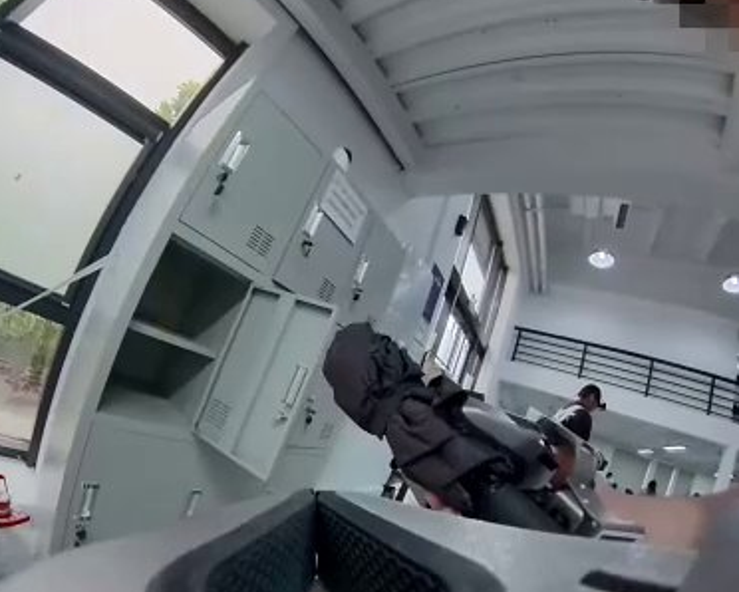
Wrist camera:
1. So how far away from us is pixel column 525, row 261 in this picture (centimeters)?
~614 cm.
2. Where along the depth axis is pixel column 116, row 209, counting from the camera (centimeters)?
~92 cm.
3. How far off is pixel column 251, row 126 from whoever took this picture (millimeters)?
~680 mm.
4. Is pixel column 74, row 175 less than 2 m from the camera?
Yes.
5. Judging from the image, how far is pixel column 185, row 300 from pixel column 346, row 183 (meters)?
~0.68 m.
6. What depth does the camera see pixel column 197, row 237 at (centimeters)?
~60 cm.
